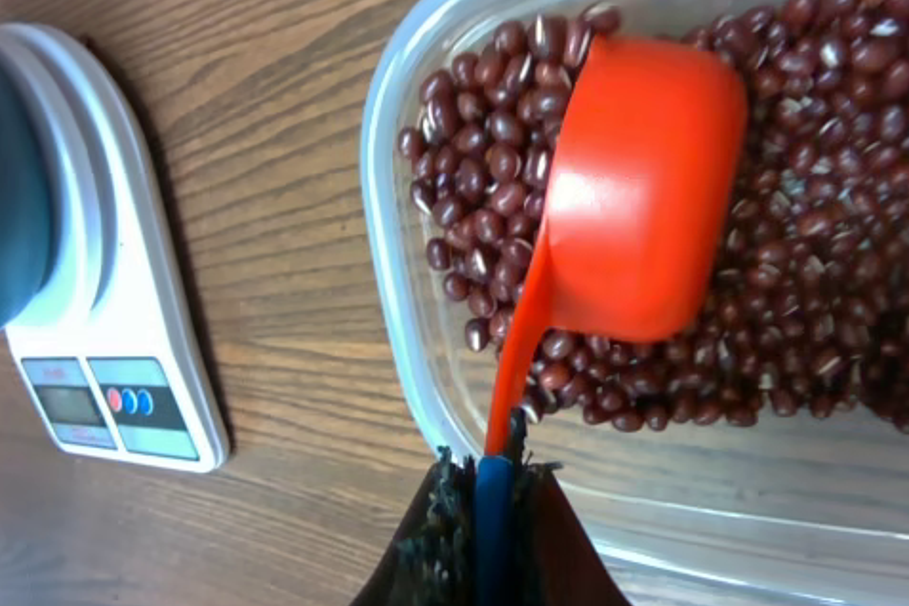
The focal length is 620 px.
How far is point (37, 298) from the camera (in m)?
0.282
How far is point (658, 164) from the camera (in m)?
0.110
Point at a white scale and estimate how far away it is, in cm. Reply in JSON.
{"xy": [101, 338], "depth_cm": 29.5}
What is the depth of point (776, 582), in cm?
18.0
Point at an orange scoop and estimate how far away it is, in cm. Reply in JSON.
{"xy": [656, 113], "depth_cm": 11.2}
